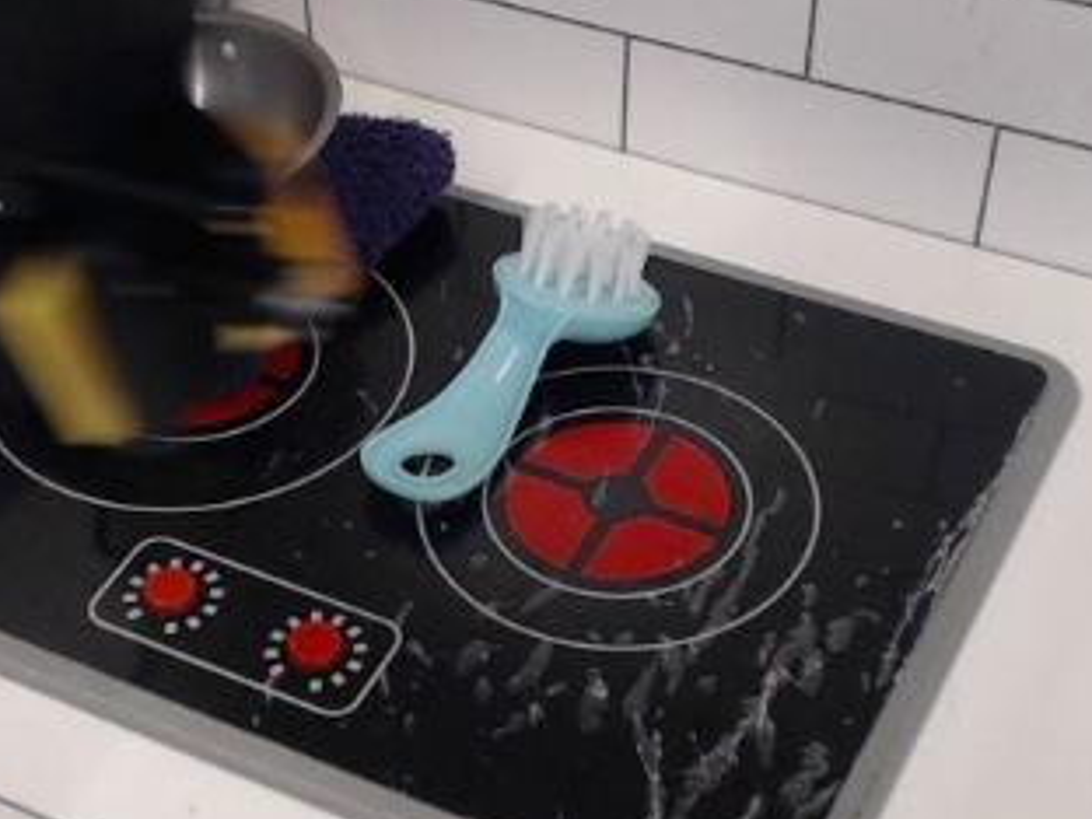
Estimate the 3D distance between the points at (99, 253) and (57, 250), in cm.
4.1
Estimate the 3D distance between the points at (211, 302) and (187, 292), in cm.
0.7
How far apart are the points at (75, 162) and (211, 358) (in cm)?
5.3
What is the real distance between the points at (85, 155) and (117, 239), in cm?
1.5
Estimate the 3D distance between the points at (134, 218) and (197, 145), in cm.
2.0
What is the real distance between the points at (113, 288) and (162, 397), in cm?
2.5
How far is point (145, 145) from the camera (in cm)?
34.6
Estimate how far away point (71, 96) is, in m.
0.34
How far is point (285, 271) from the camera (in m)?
0.35
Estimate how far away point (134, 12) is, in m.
0.35
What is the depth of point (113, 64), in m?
0.35
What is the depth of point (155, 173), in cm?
34.0
